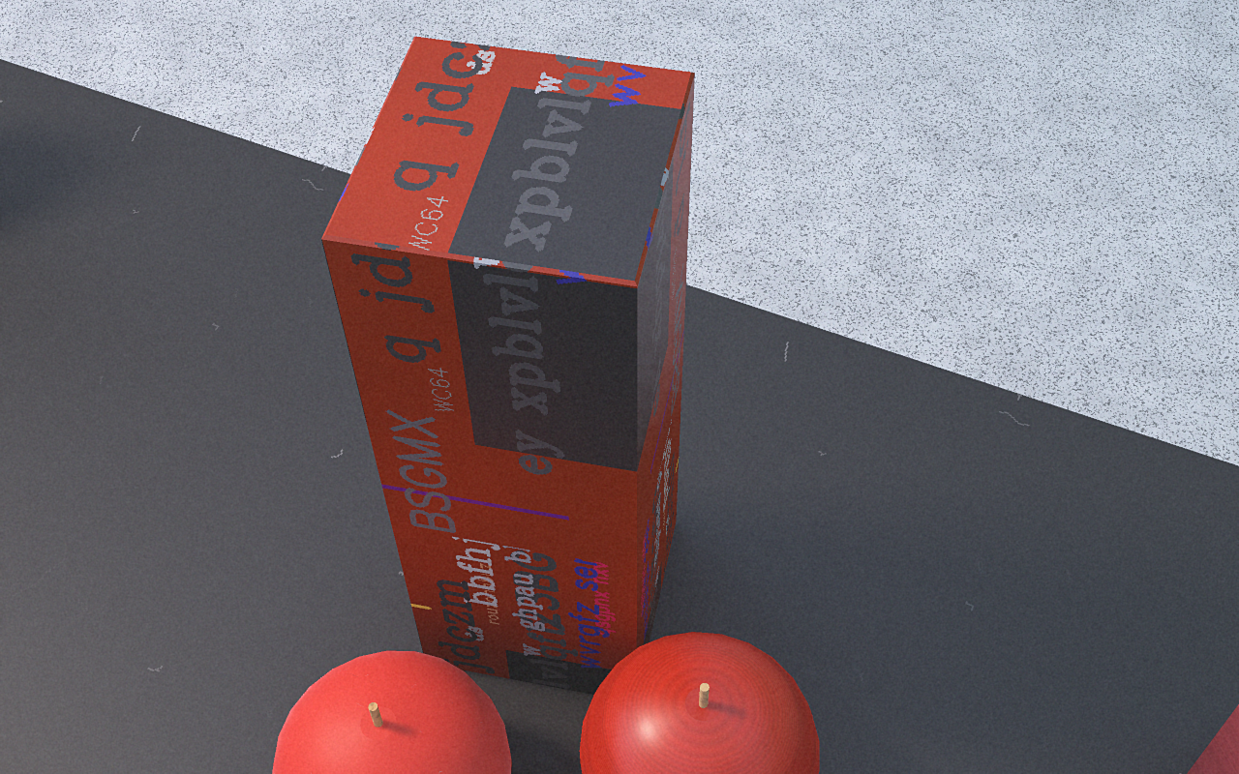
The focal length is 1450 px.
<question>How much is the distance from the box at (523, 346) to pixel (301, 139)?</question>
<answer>Just about 51.3 in.</answer>
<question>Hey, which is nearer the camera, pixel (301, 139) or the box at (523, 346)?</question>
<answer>The box at (523, 346), I think.</answer>
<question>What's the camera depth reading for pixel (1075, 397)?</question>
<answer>About 52.9 in.</answer>
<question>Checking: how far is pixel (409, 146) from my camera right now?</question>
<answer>It's 13.1 in away.</answer>
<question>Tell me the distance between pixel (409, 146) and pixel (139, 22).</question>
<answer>Looks like 59.0 in.</answer>
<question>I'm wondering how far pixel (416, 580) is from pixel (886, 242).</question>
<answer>Estimated: 43.6 in.</answer>
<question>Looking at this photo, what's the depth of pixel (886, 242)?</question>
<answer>Approximately 57.8 in.</answer>
